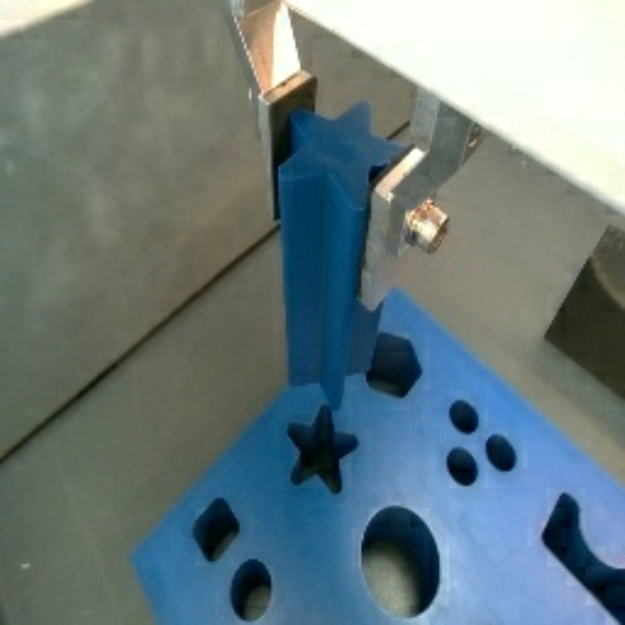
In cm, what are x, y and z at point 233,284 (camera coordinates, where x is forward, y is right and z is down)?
(37.9, -7.1, -2.3)

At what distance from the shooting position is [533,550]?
0.209m

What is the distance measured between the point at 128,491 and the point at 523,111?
30.1cm

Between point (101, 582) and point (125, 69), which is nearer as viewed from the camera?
point (101, 582)

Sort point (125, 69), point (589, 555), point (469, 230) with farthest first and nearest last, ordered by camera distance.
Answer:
point (469, 230)
point (125, 69)
point (589, 555)

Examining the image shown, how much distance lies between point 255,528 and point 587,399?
0.903 ft

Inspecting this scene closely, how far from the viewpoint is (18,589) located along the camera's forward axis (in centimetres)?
25.2

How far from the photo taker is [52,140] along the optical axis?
1.004 feet

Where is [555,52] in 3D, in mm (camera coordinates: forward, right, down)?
(63, 42, -33)

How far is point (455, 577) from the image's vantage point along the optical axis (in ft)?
0.669

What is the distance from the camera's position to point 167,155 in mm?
350

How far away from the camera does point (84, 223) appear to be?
31.8cm

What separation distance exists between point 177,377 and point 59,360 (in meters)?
0.093

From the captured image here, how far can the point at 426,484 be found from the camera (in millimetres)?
228

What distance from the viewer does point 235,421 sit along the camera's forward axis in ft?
1.006

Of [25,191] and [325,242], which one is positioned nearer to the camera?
[325,242]

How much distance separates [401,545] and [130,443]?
8.32 inches

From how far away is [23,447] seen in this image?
0.990 ft

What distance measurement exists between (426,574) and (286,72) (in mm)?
221

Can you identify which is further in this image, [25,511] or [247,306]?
[247,306]

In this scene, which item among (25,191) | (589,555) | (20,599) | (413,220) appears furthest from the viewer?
(25,191)

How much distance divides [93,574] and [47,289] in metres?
0.169

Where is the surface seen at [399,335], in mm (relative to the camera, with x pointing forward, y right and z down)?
(282, 69, 11)
